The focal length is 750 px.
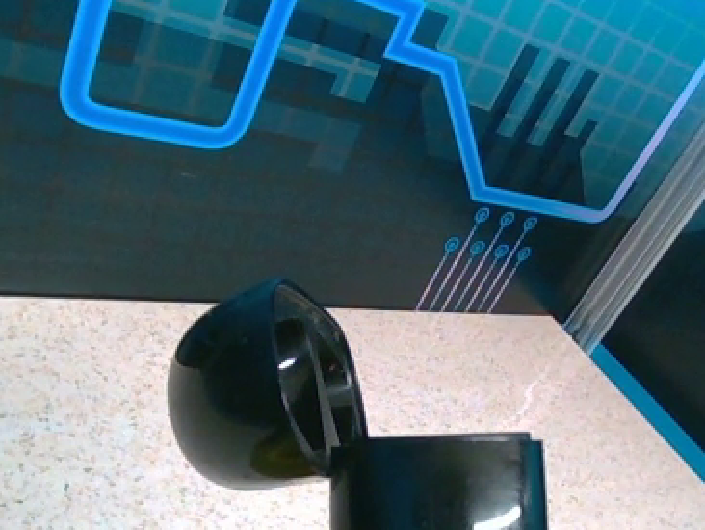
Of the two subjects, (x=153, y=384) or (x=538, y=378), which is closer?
(x=153, y=384)

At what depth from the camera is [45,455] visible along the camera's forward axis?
0.466m

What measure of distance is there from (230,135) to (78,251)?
0.140 meters

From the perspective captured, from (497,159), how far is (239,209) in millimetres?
255

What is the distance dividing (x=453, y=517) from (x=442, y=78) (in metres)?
0.599

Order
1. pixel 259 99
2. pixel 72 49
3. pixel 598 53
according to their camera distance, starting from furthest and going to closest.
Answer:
1. pixel 598 53
2. pixel 259 99
3. pixel 72 49

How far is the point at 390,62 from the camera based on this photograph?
0.599m

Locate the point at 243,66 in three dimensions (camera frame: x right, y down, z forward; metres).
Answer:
(-0.075, -0.139, 0.548)

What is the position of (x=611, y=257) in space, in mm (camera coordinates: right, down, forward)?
(323, -10, 909)

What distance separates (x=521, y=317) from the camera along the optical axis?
0.896 meters

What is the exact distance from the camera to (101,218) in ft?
1.875

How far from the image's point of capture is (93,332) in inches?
22.61

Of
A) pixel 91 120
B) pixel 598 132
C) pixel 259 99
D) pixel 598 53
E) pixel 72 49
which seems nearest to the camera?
pixel 72 49

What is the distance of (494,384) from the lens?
742mm

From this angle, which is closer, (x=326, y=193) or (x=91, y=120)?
(x=91, y=120)

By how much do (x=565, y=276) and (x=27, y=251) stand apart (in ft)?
1.940

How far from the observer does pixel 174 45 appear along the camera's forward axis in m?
0.518

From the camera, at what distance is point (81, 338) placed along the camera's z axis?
56.4 centimetres

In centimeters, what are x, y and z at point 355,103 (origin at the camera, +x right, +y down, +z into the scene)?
(0.4, -12.8, 60.9)

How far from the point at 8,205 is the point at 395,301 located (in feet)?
1.235

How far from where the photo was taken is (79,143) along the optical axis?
53.0 cm

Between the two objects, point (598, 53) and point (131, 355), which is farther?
point (598, 53)

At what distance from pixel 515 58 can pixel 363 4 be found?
0.536 feet
